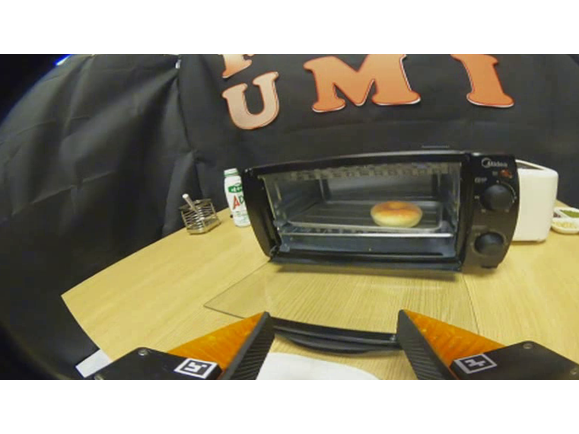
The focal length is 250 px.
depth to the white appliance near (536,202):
238 millimeters
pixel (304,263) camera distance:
375 millimeters
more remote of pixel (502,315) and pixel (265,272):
Pixel (265,272)
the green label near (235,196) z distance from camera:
691 millimeters
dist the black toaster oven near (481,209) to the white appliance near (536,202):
184 millimeters
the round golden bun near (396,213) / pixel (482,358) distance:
275 millimeters
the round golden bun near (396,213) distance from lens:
311 millimeters
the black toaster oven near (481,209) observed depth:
207 millimeters
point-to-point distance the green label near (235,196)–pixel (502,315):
675 millimeters
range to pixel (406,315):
125 millimeters
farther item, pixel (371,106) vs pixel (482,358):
Pixel (371,106)
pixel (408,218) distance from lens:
302 millimeters
